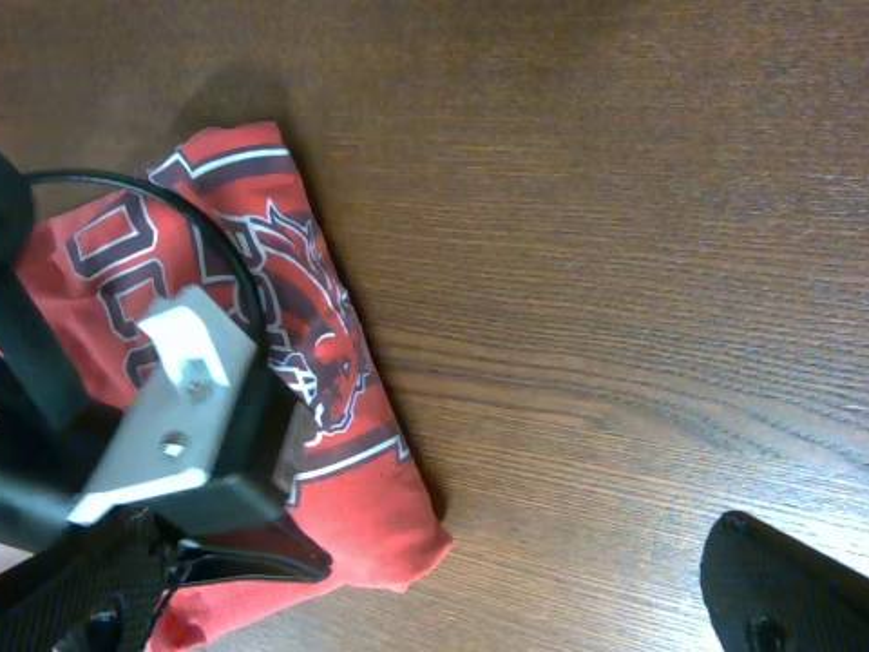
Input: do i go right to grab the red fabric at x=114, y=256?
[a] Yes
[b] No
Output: [b] No
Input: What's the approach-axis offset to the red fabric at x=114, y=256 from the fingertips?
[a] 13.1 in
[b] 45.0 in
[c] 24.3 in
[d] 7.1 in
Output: [d] 7.1 in
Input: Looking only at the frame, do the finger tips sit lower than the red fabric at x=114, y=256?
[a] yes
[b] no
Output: [a] yes
